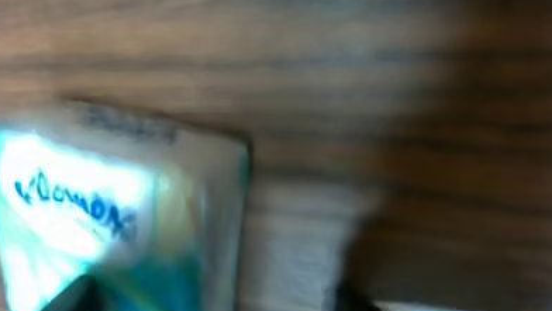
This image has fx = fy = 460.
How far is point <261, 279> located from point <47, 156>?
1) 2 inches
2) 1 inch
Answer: 1)
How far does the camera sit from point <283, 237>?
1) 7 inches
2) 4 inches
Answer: 2)
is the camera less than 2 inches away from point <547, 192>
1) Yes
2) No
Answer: 2)
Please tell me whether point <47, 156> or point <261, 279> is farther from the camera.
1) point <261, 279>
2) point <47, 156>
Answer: 1)
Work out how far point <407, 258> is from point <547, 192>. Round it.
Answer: 1 inch
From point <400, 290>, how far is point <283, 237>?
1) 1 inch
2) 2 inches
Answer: 1)
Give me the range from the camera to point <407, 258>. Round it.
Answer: 4 inches
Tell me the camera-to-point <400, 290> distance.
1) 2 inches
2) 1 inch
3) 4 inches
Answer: 3)
